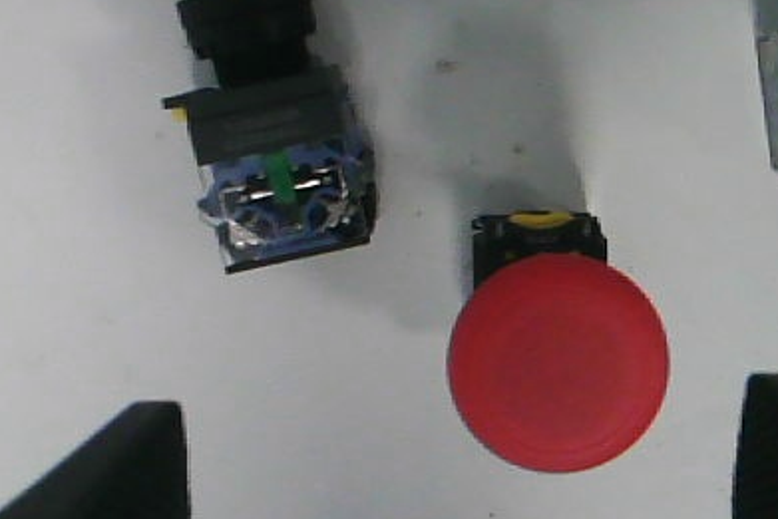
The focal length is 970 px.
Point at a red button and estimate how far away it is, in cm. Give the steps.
Pixel: (558, 345)
Endpoints: (448, 362), (667, 362)
Size in the image = 667 - 448 = 219 px
True size ≈ 3.7 cm
Distance = focal length * true size / size in the image = 970 * 3.7 / 219 = 16.4 cm
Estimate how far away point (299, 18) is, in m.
0.213
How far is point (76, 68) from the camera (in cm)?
23.0
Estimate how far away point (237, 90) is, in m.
0.203
